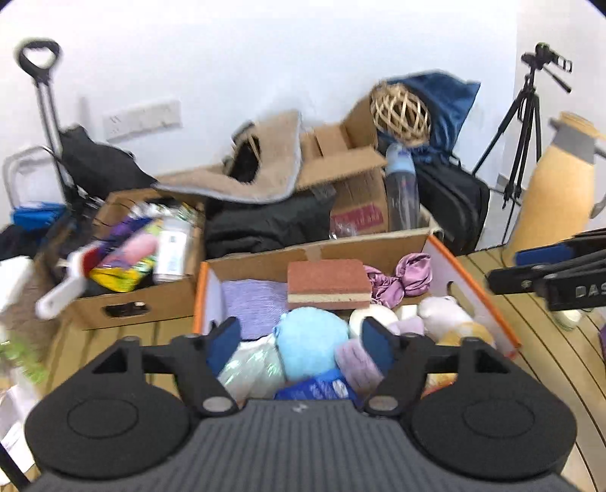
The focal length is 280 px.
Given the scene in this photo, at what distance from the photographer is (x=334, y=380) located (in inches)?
9.96

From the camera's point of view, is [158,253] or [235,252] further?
[235,252]

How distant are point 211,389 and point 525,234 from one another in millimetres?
511

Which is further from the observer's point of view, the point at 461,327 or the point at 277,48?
the point at 277,48

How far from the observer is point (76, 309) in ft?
0.958

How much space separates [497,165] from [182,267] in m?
1.347

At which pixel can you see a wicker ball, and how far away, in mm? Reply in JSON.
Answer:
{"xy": [402, 110], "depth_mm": 691}

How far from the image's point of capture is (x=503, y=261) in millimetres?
436

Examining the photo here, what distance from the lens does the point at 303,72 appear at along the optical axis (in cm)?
71.3

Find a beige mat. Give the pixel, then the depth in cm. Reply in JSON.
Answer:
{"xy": [261, 170], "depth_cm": 51.7}

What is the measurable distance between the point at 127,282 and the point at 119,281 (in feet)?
0.053

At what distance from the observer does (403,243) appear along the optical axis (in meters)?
0.396

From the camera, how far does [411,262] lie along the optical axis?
363 mm

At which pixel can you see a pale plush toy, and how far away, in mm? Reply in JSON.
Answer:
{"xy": [447, 314], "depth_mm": 292}

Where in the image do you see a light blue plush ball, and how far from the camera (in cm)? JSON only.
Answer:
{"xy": [311, 341], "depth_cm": 28.3}

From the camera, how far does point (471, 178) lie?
0.664 m

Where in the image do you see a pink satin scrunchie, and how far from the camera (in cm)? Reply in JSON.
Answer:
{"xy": [402, 280], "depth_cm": 35.9}

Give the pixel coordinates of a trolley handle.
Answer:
(42, 76)

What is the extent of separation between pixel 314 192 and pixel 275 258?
0.140 metres

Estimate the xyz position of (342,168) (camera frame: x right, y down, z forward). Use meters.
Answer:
(0.070, -0.145, 0.472)

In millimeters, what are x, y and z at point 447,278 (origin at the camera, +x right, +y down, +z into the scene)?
(197, 34, 346)

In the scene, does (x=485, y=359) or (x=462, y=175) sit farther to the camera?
(x=462, y=175)

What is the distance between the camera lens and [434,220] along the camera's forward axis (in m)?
0.521
